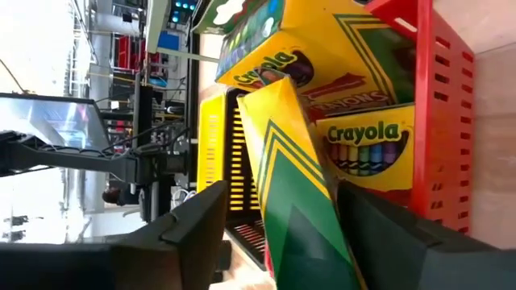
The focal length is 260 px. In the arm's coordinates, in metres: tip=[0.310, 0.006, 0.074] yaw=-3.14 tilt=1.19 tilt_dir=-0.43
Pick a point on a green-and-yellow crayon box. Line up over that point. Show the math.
Green-and-yellow crayon box: at (294, 185)
Where the gripper would land: (381, 185)
Offset right in the image ≈ 0.017 m, after correcting for the viewing angle (in raw pixels, the point is left of the landing spot)
Offset up in the image ≈ 0.005 m
Image right, in the arm's axes = (cos(yaw), sin(yaw)) = (cos(-3.14), sin(-3.14)) = (-1.000, -0.002)
Image up, in the arm's axes = (-sin(yaw), cos(yaw)) = (0.002, -1.000)
Move = offset right × image right + offset up × image up = 0.017 × (-1.000, -0.002) + 0.005 × (0.002, -1.000) = (-0.017, -0.005) m
Goal = tip + move = (0.310, 0.006) + (-0.017, -0.005) = (0.293, 0.001) m
Length of the move = √((-0.017)² + (-0.005)²) = 0.018 m
Already lined up (within 0.02 m)? 0.018 < 0.02, so yes
